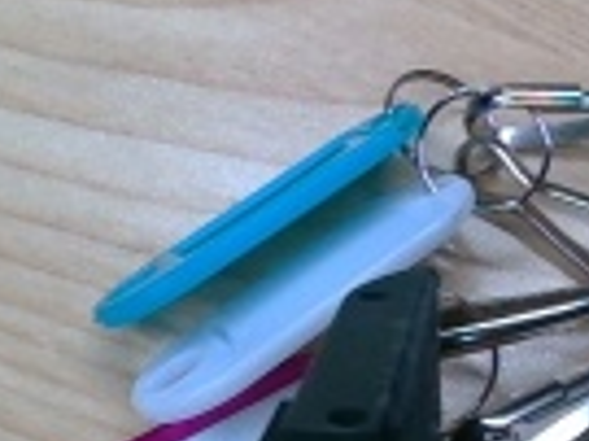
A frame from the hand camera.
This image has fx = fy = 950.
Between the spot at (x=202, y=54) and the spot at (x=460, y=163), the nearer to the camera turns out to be the spot at (x=460, y=163).
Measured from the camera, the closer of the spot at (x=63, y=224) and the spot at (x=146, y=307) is the spot at (x=146, y=307).
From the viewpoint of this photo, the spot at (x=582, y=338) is 12 centimeters away.
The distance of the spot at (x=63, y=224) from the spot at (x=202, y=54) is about 3 centimeters.
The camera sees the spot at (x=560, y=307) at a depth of 11 centimeters.
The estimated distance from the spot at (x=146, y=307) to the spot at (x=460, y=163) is 5 centimeters.
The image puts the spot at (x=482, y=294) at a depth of 12 centimeters.
